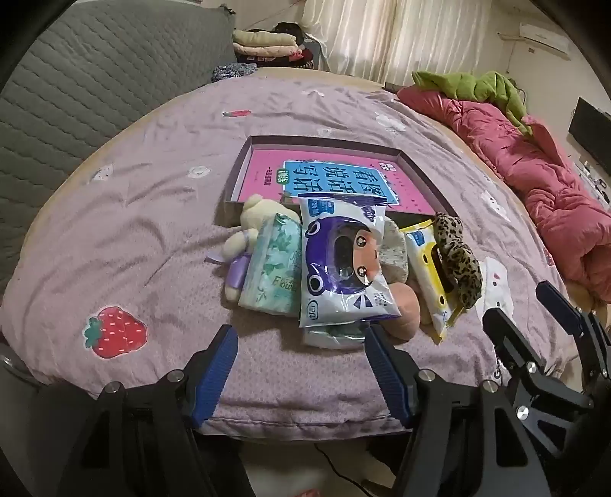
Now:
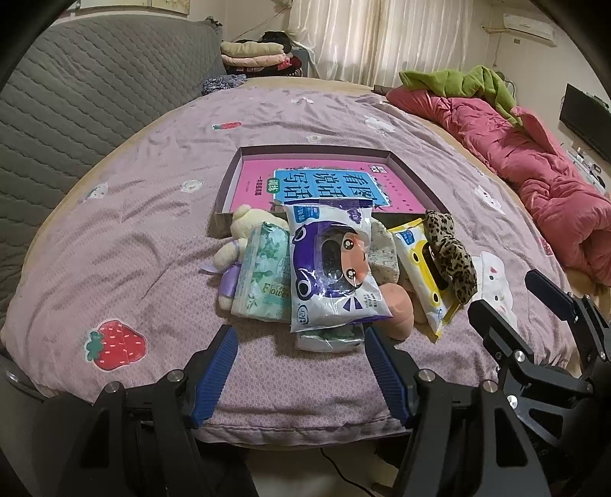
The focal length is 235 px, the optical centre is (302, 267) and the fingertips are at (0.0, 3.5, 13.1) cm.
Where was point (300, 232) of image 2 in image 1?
[314, 226]
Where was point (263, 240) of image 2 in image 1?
[276, 232]
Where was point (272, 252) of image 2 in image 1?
[284, 245]
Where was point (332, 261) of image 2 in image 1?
[343, 258]
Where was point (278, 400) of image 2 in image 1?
[281, 394]
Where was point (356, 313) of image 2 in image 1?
[366, 311]
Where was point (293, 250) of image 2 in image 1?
[305, 244]
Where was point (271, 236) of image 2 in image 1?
[284, 229]
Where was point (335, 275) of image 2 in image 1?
[347, 271]
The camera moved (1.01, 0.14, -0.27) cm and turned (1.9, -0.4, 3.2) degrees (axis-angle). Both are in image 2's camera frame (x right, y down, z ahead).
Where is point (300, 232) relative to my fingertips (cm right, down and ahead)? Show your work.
Same point in image 1: (314, 226)
Lens distortion: small
Without the rotation = (314, 226) rotated by (-1.9, 0.4, -3.2) degrees = (313, 233)
Parallax in x = 313 − 300 = 13 px
Pixels from centre = 313 − 302 = 11 px
Depth = (focal length × move right − pixels from centre × move ahead) ÷ parallax = (235 × 1.01 − 11 × (-0.27)) ÷ 13 = (237.35 − (-2.97)) ÷ 13 = 240.32 ÷ 13 = 18.5 cm
Right of the camera = (x − centre x) × depth ÷ focal length = (300 − 302) × 18.5 ÷ 235 = -0.2 cm
Down from the camera = (y − centre y) × depth ÷ focal length = (232 − 267) × 18.5 ÷ 235 = -2.8 cm
Offset = (right, down, depth) − fingertips = (-0.2, -2.8, 18.5) − (0.0, 3.5, 13.1) = (-0.2, -6.3, 5.4) cm
Is that point where the fingertips would close? no
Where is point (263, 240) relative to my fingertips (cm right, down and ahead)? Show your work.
Same point in image 1: (276, 232)
Lens distortion: small
Without the rotation = (276, 232) rotated by (-1.9, 0.4, -3.2) degrees = (276, 241)
Parallax in x = 276 − 263 = 13 px
Pixels from centre = 276 − 302 = -26 px
Depth = (focal length × move right − pixels from centre × move ahead) ÷ parallax = (235 × 1.01 − (-26) × (-0.27)) ÷ 13 = (237.35 − 7.02) ÷ 13 = 230.33 ÷ 13 = 17.7 cm
Right of the camera = (x − centre x) × depth ÷ focal length = (263 − 302) × 17.7 ÷ 235 = -2.9 cm
Down from the camera = (y − centre y) × depth ÷ focal length = (240 − 267) × 17.7 ÷ 235 = -2.0 cm
Offset = (right, down, depth) − fingertips = (-2.9, -2.0, 17.7) − (0.0, 3.5, 13.1) = (-2.9, -5.5, 4.6) cm
Is that point where the fingertips would close? no
